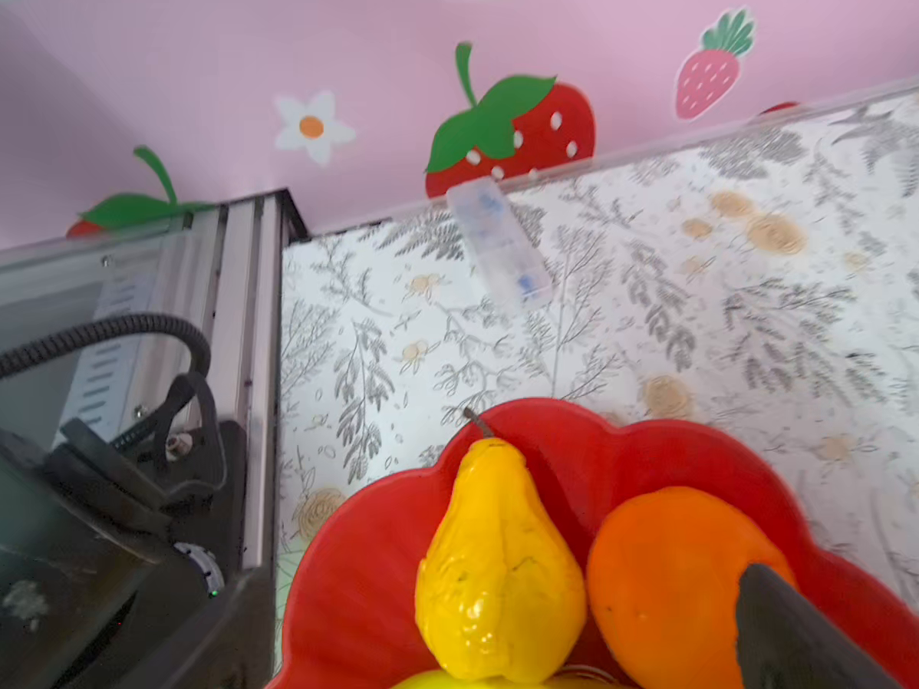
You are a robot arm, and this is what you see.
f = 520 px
How much jaw opening does the pear-shaped fruit @ (501, 589) require? (in meters) 0.062 m.
Need depth of the red scalloped fruit bowl @ (353, 640) from the camera. (in meters) 0.214 m.
In this picture, how far from the camera is the orange @ (675, 548)? (in meters) 0.187 m.
Work out how far the pear-shaped fruit @ (501, 589) is from the camera's viewpoint. (in meters) 0.188 m.
